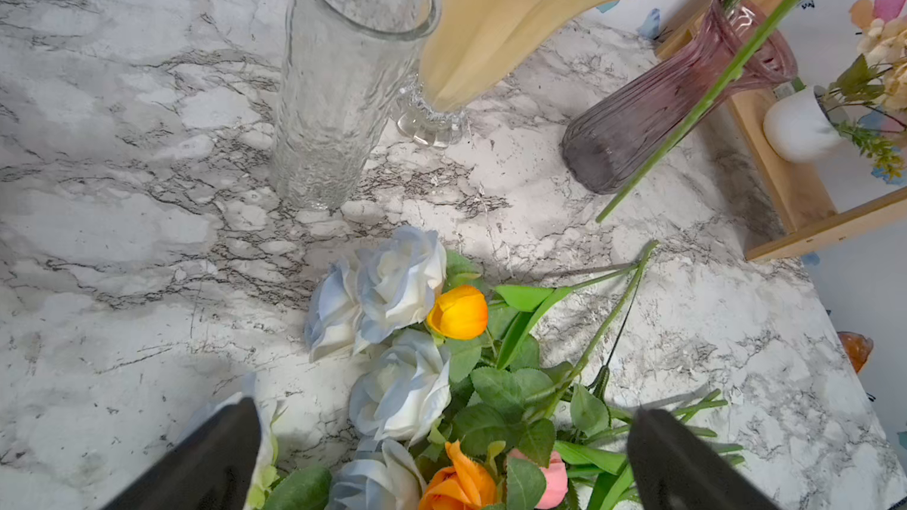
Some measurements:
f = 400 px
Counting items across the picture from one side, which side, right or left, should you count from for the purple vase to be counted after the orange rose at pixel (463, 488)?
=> Left.
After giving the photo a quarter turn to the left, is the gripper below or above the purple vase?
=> Below.
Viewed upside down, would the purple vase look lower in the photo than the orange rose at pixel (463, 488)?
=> Yes.
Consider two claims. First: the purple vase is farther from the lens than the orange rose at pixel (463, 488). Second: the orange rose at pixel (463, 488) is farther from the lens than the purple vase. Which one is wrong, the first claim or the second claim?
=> The second claim.
